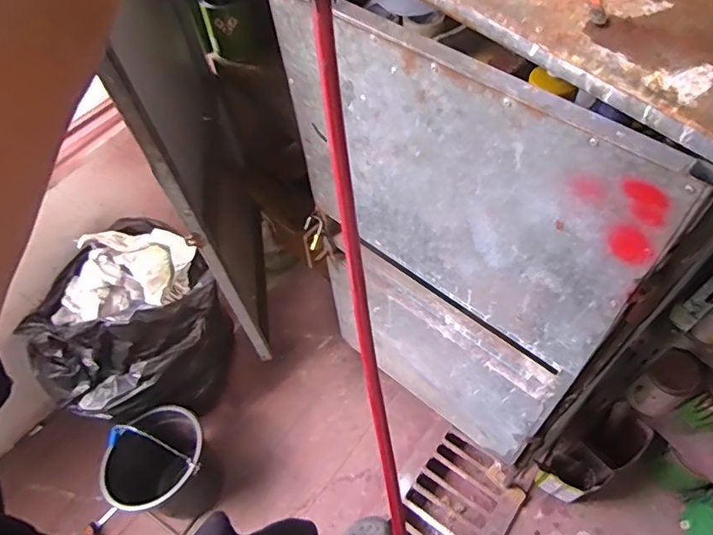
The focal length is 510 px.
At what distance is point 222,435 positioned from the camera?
1.68 m

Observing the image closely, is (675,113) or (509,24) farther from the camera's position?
(509,24)

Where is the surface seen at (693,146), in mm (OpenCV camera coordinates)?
(279, -101, 402)

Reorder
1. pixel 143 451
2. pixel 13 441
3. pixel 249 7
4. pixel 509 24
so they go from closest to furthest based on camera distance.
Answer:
pixel 509 24 → pixel 249 7 → pixel 143 451 → pixel 13 441

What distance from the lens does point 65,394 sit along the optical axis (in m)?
1.50

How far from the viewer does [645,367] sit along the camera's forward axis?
0.99 meters

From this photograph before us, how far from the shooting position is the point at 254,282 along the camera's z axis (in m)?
1.49

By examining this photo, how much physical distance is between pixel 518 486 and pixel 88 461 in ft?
4.87

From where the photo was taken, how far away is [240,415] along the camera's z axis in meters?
1.72

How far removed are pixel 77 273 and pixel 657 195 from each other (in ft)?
4.88

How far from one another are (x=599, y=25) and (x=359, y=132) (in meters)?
0.33

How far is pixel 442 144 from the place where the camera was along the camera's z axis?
606 mm

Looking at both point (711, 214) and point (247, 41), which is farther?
point (247, 41)

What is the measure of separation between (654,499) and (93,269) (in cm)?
169.8

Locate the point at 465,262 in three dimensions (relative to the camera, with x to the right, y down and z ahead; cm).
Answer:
(16.2, -0.7, 74.1)

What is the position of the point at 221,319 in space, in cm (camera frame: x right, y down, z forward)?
(-43.5, 16.9, 169.9)

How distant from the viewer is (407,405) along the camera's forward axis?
5.367 feet

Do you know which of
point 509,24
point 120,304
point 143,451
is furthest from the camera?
point 143,451

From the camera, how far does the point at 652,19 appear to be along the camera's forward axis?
1.542ft

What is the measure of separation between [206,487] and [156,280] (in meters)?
0.66

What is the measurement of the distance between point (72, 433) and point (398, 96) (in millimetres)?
1854

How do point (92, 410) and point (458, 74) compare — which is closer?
point (458, 74)

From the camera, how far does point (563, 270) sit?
0.60m
